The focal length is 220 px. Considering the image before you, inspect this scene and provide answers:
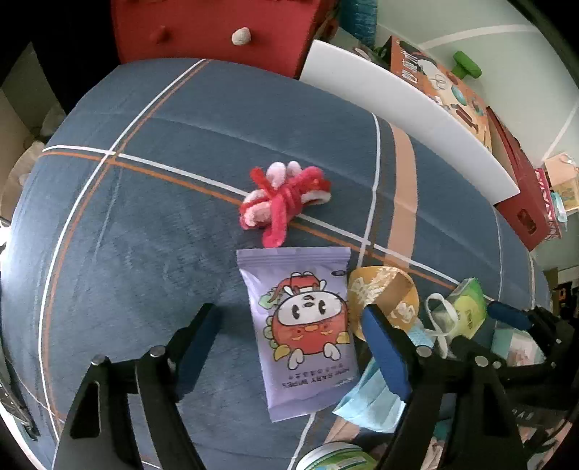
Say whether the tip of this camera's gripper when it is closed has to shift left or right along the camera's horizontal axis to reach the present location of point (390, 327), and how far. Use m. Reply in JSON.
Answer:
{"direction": "right", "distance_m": 0.046}

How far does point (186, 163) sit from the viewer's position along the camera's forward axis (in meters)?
0.131

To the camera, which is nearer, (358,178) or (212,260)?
(212,260)

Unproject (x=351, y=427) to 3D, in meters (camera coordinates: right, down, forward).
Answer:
(0.047, 0.134, 0.122)

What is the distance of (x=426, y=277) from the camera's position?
0.161 meters

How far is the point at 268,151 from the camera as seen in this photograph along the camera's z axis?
0.149 m

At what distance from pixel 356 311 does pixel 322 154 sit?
11.7 cm

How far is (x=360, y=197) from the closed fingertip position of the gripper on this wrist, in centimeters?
9.6

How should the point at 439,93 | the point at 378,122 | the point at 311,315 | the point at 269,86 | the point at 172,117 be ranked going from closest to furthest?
the point at 311,315
the point at 172,117
the point at 269,86
the point at 378,122
the point at 439,93

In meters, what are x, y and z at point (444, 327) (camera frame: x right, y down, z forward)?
(0.124, 0.063, 0.136)

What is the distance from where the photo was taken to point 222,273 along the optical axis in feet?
0.402

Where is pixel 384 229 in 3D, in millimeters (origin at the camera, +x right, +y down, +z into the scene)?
(73, -15, 159)

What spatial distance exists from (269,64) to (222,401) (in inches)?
13.18

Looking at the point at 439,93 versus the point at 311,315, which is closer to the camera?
the point at 311,315

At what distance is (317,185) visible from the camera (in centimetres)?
12.4

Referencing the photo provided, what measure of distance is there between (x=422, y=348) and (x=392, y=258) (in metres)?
0.094

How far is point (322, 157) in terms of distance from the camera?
16.0cm

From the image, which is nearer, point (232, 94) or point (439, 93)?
point (232, 94)

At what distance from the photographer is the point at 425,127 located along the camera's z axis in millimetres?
218

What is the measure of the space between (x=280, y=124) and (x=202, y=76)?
0.344ft

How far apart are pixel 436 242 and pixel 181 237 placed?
205mm

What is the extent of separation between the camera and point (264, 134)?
152 millimetres

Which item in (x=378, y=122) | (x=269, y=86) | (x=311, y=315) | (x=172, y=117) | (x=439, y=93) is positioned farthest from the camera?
(x=439, y=93)

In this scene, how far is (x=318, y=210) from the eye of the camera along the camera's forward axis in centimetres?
14.8

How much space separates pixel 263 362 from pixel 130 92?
0.260 metres

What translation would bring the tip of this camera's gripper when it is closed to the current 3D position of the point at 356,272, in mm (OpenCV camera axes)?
(43, -20, 5)

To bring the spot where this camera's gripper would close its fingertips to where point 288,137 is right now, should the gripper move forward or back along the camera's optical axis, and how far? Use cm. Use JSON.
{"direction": "forward", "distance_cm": 2.6}
